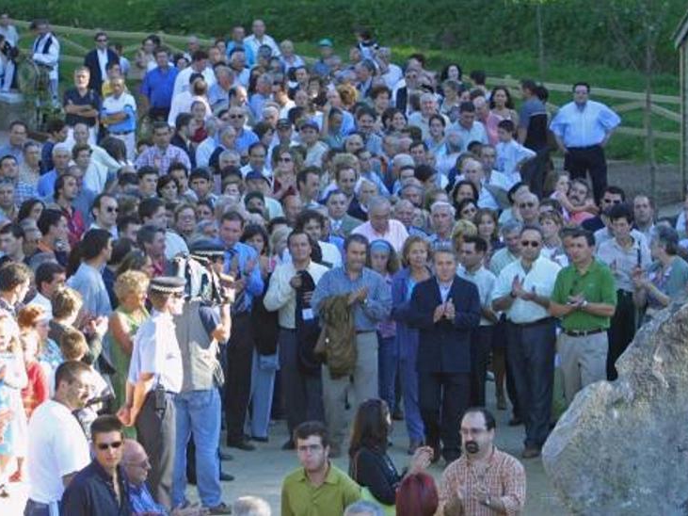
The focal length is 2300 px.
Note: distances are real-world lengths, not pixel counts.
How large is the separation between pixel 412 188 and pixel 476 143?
2787 mm

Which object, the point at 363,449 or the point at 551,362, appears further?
the point at 551,362

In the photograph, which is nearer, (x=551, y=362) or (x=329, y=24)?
(x=551, y=362)

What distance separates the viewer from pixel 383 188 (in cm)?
2102

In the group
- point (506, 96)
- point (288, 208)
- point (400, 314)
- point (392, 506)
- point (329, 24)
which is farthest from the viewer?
point (329, 24)

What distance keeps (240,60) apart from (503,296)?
10.5 meters

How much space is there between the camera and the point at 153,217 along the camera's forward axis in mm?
17714

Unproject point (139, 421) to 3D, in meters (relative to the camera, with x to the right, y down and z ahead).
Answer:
(-1.27, 1.02, 14.33)

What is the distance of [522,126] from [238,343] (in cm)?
818

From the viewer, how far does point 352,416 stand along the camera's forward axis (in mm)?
17776

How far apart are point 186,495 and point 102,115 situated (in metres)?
9.84

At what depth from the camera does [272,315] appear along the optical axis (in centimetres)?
1735

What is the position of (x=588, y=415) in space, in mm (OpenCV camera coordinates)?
(1195, 770, 11283)

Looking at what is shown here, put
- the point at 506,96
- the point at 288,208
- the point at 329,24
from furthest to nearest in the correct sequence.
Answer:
the point at 329,24 > the point at 506,96 > the point at 288,208

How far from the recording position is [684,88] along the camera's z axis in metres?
26.8

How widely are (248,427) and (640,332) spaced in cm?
671

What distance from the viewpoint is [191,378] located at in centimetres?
1479

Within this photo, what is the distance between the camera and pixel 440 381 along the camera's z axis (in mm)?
16794

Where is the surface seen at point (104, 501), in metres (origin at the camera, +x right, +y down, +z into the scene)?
(-1.15, 1.17, 11.05)

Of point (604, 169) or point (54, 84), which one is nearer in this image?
point (604, 169)

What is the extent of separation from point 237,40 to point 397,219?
11042 millimetres

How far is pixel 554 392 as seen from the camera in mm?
17885

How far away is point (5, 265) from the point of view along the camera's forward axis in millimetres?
15026
